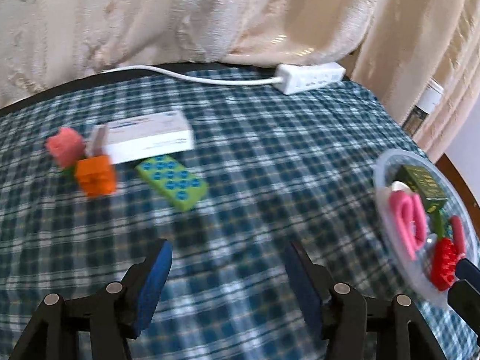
**Question:** If the photo were rotated 180 degrees, which side of the white power strip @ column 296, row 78 would the orange block @ column 95, row 174 be on, left or right?
A. right
B. left
**Answer:** A. right

**Question:** If a scanner read this picture from top to bottom, which of the white power strip or the orange block @ column 95, row 174 would get scanned last?
A. the orange block
B. the white power strip
**Answer:** A. the orange block

**Question:** Would shifting the orange block @ column 95, row 174 a little to the right in the picture bring it closer to the white power strip there?
A. yes
B. no
**Answer:** A. yes

**Question:** Pulled directly away from the camera, would the orange block @ column 95, row 174 lead the way ahead of the white power strip?
A. yes
B. no
**Answer:** B. no

**Question:** With focus locked on the white power strip, does the orange block @ column 95, row 174 sit behind the focus or in front of the focus?
A. behind the focus
B. in front of the focus
**Answer:** B. in front of the focus

